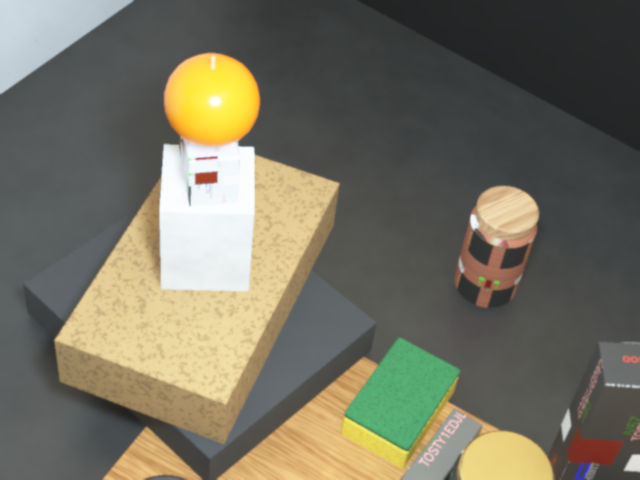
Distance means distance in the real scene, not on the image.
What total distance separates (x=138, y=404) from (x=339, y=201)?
34.5 centimetres

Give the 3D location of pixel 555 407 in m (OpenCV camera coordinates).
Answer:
(0.214, 0.152, 1.123)

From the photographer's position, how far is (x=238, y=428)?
1.024 metres

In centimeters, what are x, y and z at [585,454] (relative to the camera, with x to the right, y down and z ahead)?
(21.5, 17.4, 100.3)

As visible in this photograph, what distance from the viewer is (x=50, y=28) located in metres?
1.332

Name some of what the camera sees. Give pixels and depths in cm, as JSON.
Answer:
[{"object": "jar", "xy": [496, 246], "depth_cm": 111.5}, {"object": "sponge", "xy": [400, 402], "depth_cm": 106.7}]

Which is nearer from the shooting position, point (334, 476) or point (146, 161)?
point (334, 476)

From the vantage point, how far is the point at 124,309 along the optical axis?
1.016m

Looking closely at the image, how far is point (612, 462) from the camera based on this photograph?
3.318 feet

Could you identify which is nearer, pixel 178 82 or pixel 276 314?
pixel 178 82

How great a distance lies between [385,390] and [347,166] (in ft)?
0.997

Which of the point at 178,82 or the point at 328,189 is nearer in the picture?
the point at 178,82

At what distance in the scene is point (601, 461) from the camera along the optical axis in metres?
1.010

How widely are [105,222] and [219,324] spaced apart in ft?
0.835

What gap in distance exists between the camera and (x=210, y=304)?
1.027 m

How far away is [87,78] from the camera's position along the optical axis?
4.414 feet

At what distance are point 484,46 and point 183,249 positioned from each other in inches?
21.42

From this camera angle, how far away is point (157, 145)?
4.232ft
